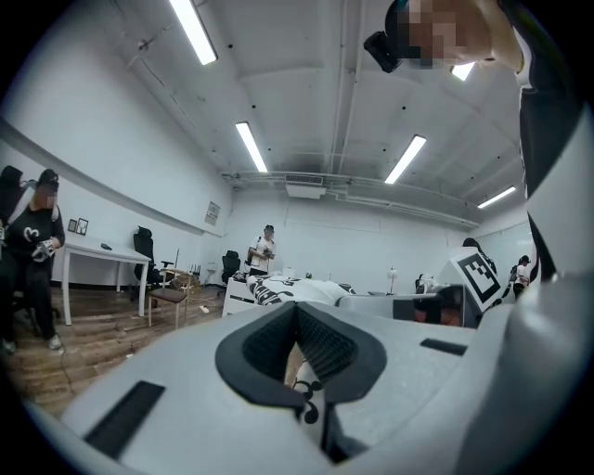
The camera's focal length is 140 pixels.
Give me the depth of the surface at <404, 283>. I need it in meters. Tell me briefly.
Maybe 3.08 m.

Let me check the distance from the surface at <268, 147> to the surface at <315, 254>. I need it in meters. Tell me briefly.
2.82 m

What distance is the surface at <268, 147> from the camera at? I need it in meters. Tell me briefly.
About 2.86 m.

Distance from the surface at <404, 283> to the surface at <207, 283>? I need it in meters. Tell me briefly.
It comes to 5.37 m.

the depth at the surface at <207, 283>? I need it in meters. Tell me briefly.
Its depth is about 3.40 m.

depth from camera for the surface at <306, 165>
I need it in meters. Tell me briefly.
About 3.39 m.

